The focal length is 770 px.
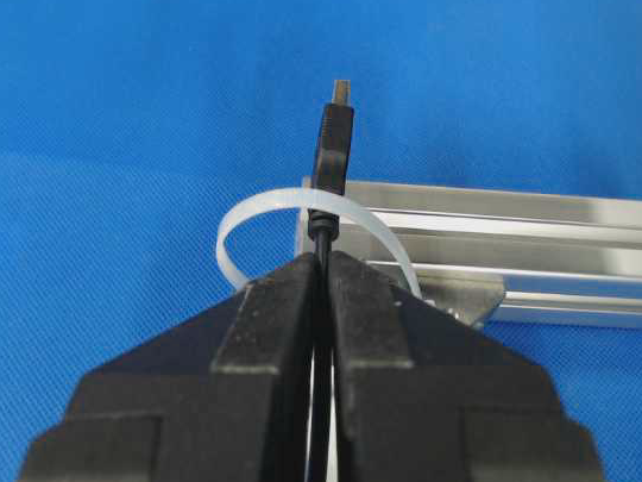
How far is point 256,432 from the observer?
80 millimetres

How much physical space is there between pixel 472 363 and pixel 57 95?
0.220 metres

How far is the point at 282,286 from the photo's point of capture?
0.125m

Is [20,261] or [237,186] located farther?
[237,186]

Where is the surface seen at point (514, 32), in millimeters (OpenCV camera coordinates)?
(79, -86, 317)

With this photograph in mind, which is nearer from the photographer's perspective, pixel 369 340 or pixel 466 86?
pixel 369 340

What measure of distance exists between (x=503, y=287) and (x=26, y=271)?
0.456 feet

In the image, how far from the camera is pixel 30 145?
25.7 centimetres

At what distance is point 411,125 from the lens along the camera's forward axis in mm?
281

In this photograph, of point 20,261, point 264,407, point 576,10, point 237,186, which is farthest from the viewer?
point 576,10

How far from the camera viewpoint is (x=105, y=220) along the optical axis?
0.799 ft

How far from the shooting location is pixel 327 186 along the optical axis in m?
0.155

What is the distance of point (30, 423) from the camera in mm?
204

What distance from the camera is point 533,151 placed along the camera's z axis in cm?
28.0

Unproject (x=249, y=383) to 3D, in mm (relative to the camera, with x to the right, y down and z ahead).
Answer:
(-8, 17, 90)

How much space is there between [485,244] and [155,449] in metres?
0.154

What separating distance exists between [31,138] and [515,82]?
17.9 cm

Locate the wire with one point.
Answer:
(332, 143)
